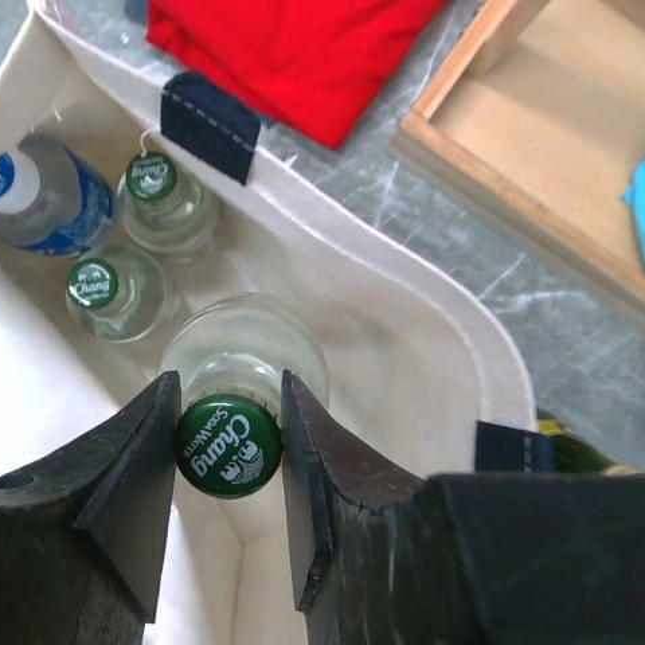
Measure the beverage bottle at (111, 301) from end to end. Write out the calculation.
Physical span ~ 6.0 cm
Opposite edges: (84, 329), (154, 259)
Span in the image = sqrt((154 - 84)**2 + (329 - 259)**2) = 99 px
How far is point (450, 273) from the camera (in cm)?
45.4
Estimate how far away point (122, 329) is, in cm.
32.1
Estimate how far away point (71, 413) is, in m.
0.276
